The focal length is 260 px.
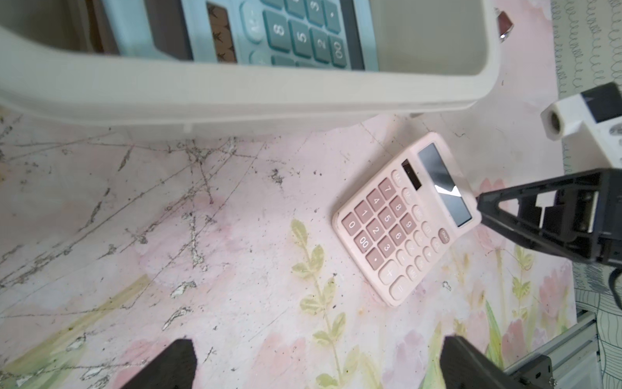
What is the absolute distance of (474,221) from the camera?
306mm

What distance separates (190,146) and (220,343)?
0.147m

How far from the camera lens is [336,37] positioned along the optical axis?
177 mm

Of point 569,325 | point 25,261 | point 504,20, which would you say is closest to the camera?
point 25,261

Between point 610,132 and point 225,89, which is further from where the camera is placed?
point 610,132

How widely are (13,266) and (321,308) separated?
21.6 cm

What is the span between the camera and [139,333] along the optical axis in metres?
0.185

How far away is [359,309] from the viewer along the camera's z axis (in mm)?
265

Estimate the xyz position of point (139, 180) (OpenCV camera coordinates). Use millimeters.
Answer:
(-122, -9, 193)

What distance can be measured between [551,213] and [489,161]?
18.6cm

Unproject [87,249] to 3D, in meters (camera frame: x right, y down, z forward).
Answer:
(-0.147, 0.034, 0.177)

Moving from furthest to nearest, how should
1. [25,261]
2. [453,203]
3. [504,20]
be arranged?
[504,20]
[453,203]
[25,261]

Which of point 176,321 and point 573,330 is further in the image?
point 573,330

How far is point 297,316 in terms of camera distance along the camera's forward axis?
0.773ft

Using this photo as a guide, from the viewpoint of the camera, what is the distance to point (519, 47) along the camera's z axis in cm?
43.8

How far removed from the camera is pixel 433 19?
0.165 metres

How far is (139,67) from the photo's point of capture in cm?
6.9

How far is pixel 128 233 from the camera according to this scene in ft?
0.613

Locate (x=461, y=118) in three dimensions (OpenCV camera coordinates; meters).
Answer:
(0.206, -0.097, 0.358)

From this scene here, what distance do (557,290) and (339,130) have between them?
19.49 inches

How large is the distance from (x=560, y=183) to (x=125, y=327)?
0.336 meters

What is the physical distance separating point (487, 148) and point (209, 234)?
389 mm

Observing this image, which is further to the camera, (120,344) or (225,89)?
(120,344)
